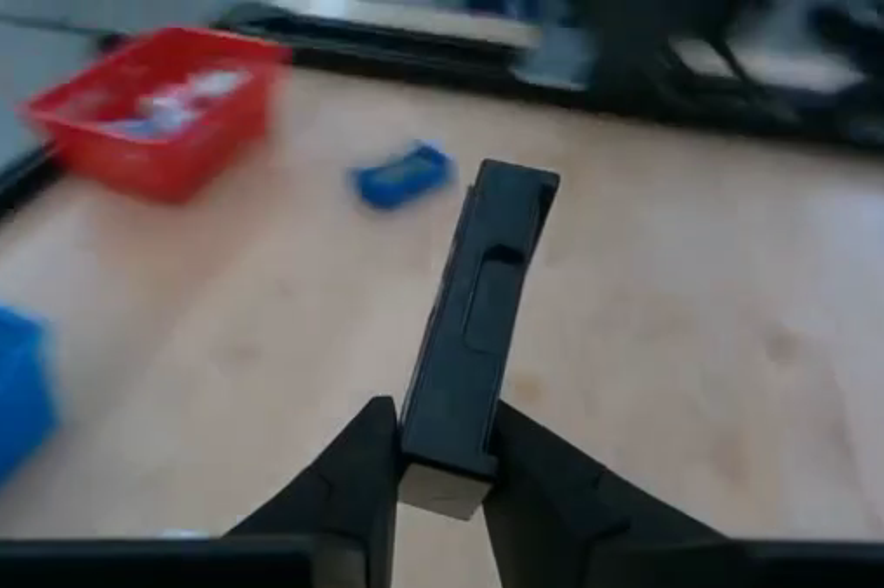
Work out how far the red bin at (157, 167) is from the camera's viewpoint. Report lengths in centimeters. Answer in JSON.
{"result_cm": 34.5}
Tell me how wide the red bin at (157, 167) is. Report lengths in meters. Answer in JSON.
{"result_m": 0.167}
